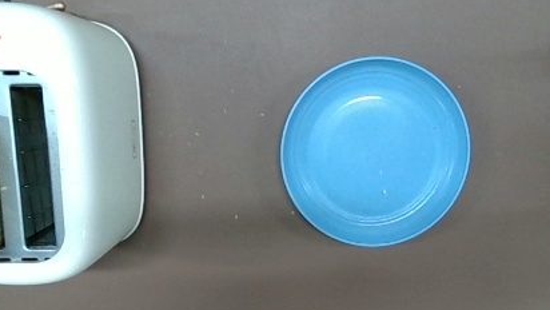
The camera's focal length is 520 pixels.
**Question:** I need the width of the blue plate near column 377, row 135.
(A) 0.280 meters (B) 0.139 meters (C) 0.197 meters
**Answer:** (C) 0.197 meters

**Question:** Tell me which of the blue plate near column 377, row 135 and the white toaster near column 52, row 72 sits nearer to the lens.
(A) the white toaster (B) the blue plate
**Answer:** (A) the white toaster

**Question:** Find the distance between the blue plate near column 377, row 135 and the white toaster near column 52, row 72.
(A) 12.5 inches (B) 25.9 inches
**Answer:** (A) 12.5 inches

